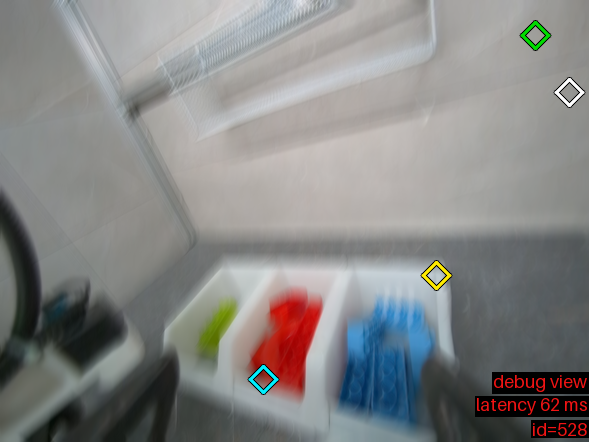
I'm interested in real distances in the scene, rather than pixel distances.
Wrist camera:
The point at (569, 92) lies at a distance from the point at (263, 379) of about 55.0cm.
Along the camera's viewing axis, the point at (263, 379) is 32.3cm out.
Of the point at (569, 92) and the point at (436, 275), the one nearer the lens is the point at (436, 275).
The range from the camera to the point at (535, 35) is 32.0cm.
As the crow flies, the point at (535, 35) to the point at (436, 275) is 32.9cm.
